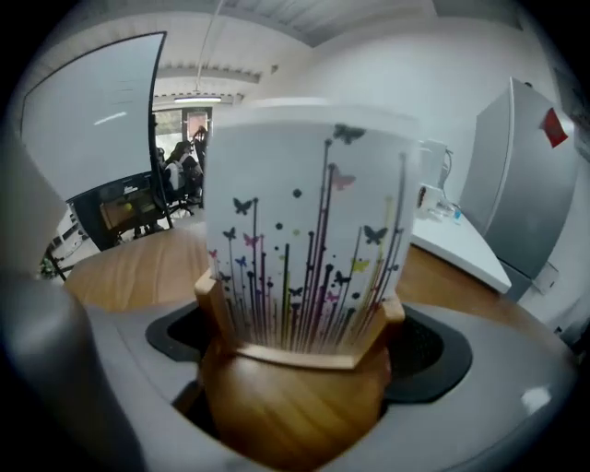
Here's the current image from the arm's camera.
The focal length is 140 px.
Q: Please tell me the depth of the point at (423, 236) as seen from the camera.
(1) 22.5 cm (2) 10.3 cm
A: 1
Q: Report the point-to-point distance between the point at (423, 236) and the point at (422, 257).
(1) 4.9 cm (2) 3.1 cm
A: 1
Q: Give me the depth of the point at (422, 257).
(1) 5.1 cm (2) 8.1 cm (3) 20.6 cm (4) 13.0 cm
A: 3
